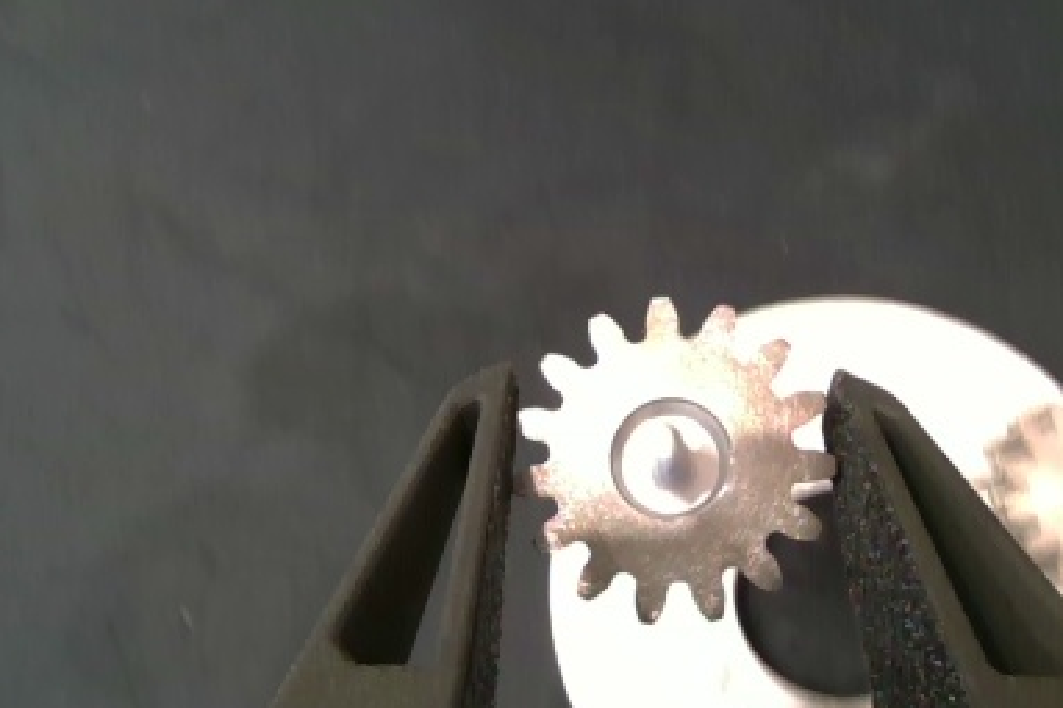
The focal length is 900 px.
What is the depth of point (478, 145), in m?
0.239
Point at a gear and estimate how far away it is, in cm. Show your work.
Pixel: (670, 470)
Opposite edges: (649, 306), (714, 618)
Size in the image = √((714 − 649)² + (618 − 306)²) = 319 px
Physical size ≈ 4.0 cm
Depth = focal length × physical size ÷ size in the image = 900 × 4.0 ÷ 319 = 11.3 cm
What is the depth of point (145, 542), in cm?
23.4
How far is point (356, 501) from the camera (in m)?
0.228
